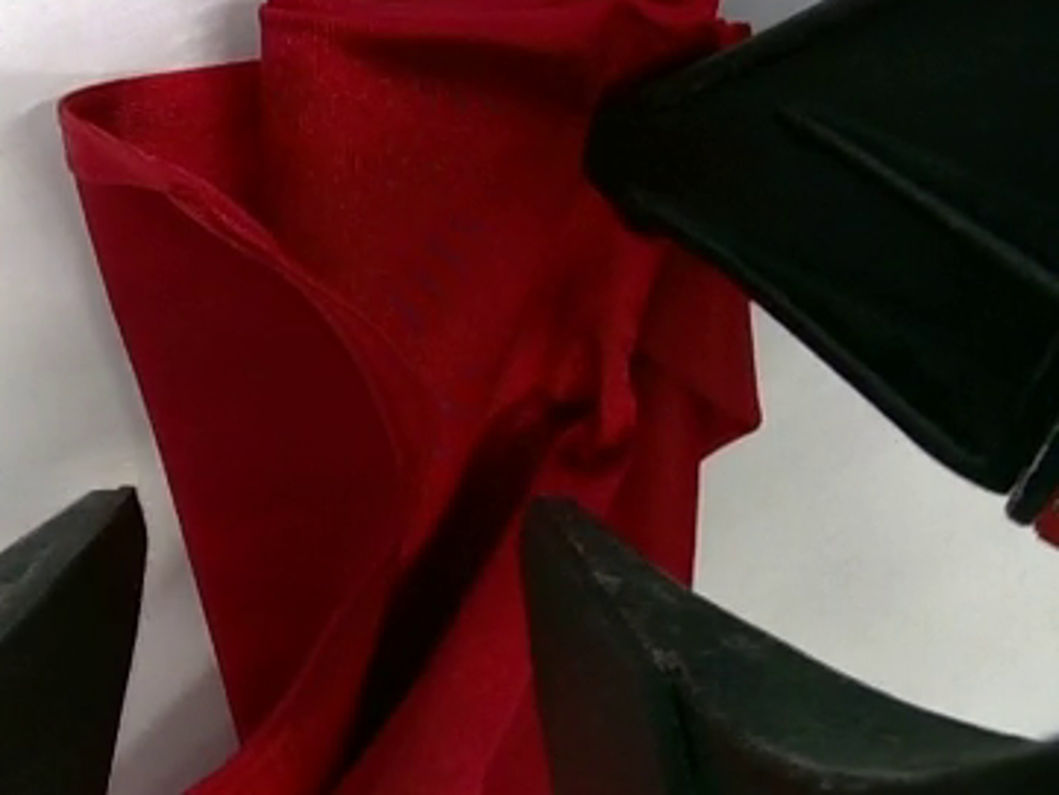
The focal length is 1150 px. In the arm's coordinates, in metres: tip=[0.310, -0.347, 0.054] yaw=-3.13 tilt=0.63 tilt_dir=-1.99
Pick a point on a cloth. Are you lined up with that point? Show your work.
Cloth: at (397, 330)
Going straight down, the gripper lands at: (284, 441)
Offset right in the image ≈ 0.016 m
Offset up in the image ≈ 0.018 m
Image right, in the arm's axes = (cos(yaw), sin(yaw)) = (cos(-3.13), sin(-3.13)) = (-1.000, -0.012)
Image up, in the arm's axes = (-sin(yaw), cos(yaw)) = (0.012, -1.000)
Move = offset right × image right + offset up × image up = 0.016 × (-1.000, -0.012) + 0.018 × (0.012, -1.000) = (-0.016, -0.018) m
Goal = tip + move = (0.310, -0.347) + (-0.016, -0.018) = (0.294, -0.365) m
Length of the move = √((-0.016)² + (-0.018)²) = 0.024 m
Lined up (within 0.02 m)? 0.024 ≥ 0.02, so no
